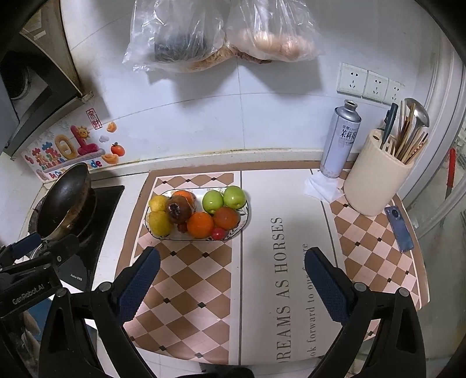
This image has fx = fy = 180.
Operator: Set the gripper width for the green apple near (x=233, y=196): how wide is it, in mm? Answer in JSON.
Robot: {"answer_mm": 57}
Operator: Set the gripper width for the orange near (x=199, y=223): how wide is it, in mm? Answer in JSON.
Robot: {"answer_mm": 61}
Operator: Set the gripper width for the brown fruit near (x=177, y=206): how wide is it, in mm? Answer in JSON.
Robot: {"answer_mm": 53}
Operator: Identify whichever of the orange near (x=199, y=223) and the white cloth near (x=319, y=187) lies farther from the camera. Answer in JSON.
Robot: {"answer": "white cloth"}
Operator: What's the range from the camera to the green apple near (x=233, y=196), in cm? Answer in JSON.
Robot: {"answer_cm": 42.0}
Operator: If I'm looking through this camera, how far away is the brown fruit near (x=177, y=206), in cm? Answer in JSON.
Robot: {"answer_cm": 38.3}
